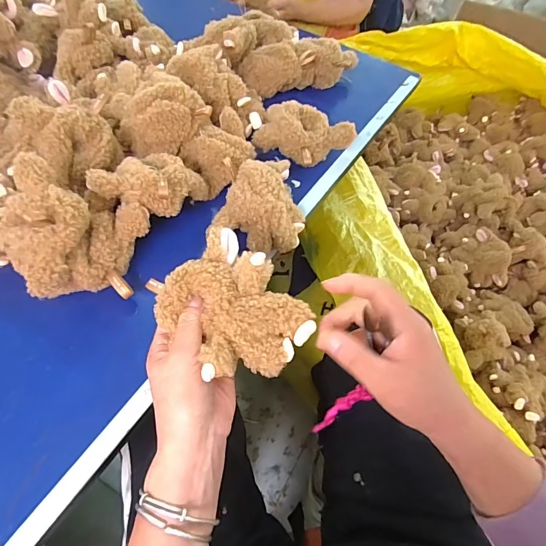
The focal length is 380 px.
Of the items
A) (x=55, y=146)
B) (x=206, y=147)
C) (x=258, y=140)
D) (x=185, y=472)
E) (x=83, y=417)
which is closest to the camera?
(x=185, y=472)

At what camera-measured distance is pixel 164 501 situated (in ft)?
0.904

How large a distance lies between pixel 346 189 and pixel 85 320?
0.549 meters

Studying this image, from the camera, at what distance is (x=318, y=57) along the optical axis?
0.591 m

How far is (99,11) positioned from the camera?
547 mm

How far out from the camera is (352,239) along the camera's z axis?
726mm

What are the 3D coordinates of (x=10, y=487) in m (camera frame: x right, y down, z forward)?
(-0.218, 0.179, 0.316)

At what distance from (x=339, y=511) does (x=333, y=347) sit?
32.1cm

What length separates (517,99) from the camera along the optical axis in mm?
1099

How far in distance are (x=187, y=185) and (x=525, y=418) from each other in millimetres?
712

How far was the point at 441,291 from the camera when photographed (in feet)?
2.700

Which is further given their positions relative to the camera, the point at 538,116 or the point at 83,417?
the point at 538,116

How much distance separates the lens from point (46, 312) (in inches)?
16.21

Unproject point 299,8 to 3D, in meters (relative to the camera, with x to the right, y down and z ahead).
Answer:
(0.063, -0.625, 0.897)

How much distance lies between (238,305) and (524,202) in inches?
37.59

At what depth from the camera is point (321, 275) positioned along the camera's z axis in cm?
76.8

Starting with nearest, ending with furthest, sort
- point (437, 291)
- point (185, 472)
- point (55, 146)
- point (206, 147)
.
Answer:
1. point (185, 472)
2. point (55, 146)
3. point (206, 147)
4. point (437, 291)

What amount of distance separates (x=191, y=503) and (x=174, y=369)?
97 mm

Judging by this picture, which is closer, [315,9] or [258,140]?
[258,140]

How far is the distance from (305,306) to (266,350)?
48mm

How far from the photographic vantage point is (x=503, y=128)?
1.075 m

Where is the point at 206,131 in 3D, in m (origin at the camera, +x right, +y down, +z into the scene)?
(-0.086, -0.181, 0.487)

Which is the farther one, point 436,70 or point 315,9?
point 436,70
